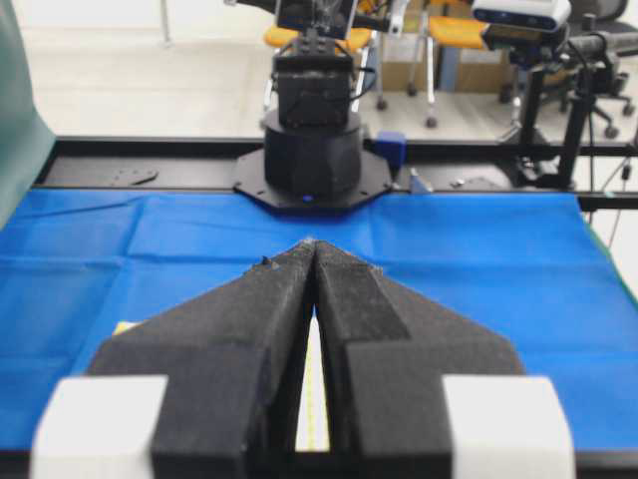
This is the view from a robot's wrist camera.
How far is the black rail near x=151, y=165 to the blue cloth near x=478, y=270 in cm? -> 49.3
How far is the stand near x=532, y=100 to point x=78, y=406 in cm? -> 93.3
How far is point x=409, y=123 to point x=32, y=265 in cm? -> 265.0
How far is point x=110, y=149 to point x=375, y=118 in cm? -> 238.2
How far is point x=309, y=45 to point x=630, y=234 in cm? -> 49.5
